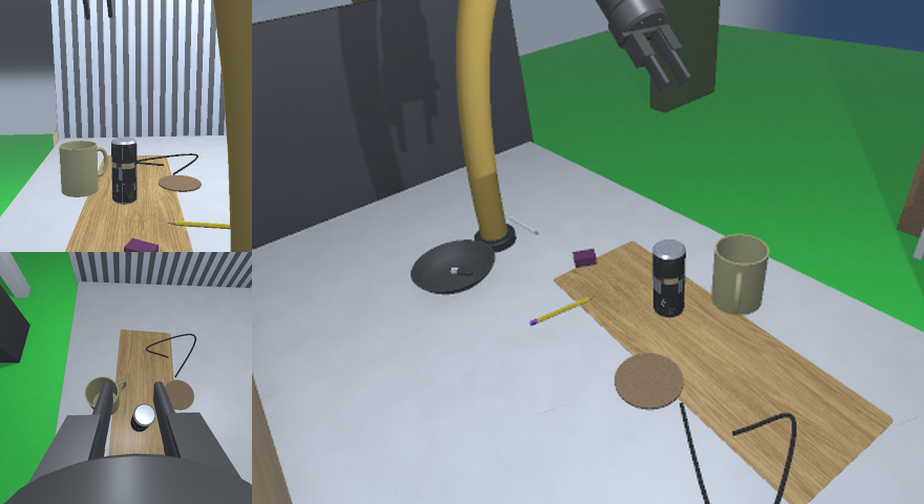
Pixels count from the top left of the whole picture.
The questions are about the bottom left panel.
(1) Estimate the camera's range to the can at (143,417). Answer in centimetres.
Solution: I'd say 36.7 centimetres.
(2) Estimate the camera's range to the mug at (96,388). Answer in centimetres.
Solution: I'd say 48.6 centimetres.
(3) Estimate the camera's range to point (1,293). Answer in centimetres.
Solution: I'd say 124.5 centimetres.
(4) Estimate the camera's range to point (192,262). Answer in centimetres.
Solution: I'd say 65.7 centimetres.
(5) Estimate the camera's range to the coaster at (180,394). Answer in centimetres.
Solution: I'd say 52.8 centimetres.
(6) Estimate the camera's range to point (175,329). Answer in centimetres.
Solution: I'd say 64.3 centimetres.
